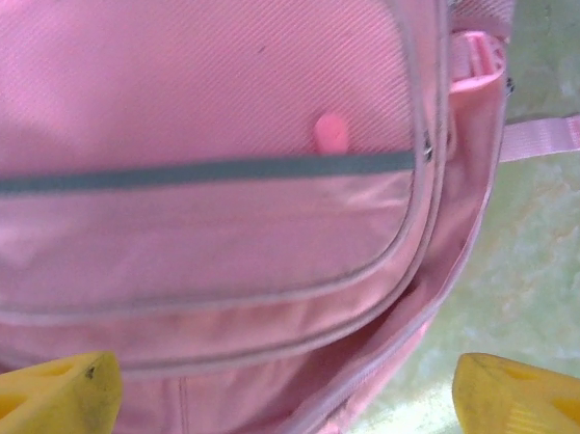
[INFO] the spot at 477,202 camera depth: 21.0 centimetres
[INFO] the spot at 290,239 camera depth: 17.4 centimetres
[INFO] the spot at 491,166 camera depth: 21.6 centimetres
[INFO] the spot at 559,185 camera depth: 30.1 centimetres
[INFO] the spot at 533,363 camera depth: 27.7 centimetres
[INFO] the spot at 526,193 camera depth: 29.4 centimetres
